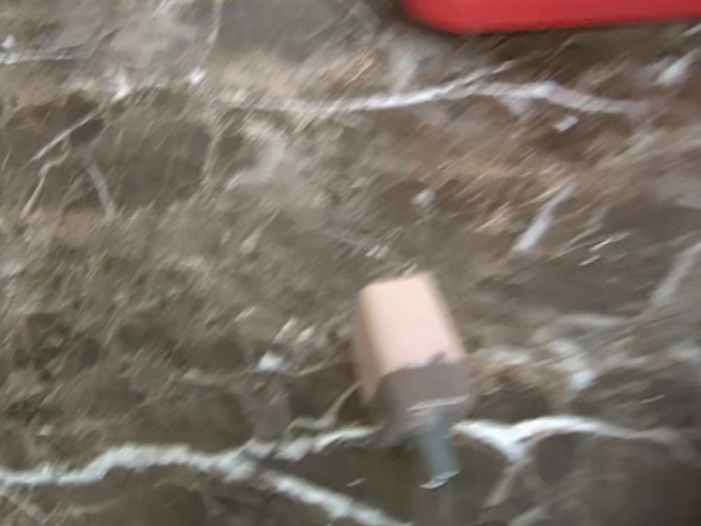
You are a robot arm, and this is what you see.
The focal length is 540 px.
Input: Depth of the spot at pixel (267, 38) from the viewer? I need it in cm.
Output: 31.5
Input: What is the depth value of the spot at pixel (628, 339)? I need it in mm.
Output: 254
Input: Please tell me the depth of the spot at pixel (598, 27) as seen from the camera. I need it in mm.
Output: 343
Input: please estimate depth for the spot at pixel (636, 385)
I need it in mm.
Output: 244
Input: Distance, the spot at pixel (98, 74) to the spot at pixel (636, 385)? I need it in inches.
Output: 11.4
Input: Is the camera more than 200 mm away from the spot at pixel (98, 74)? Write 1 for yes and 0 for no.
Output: 1
